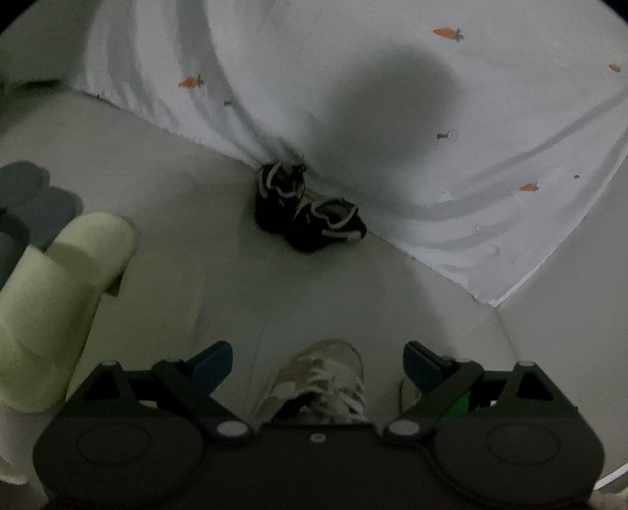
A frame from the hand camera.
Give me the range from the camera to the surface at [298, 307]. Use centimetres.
41cm
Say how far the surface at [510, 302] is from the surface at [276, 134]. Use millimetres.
906mm
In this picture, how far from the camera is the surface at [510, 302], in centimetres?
86cm
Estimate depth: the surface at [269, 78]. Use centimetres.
53cm
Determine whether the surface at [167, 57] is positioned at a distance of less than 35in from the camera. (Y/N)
Y
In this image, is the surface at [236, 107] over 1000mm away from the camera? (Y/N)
N
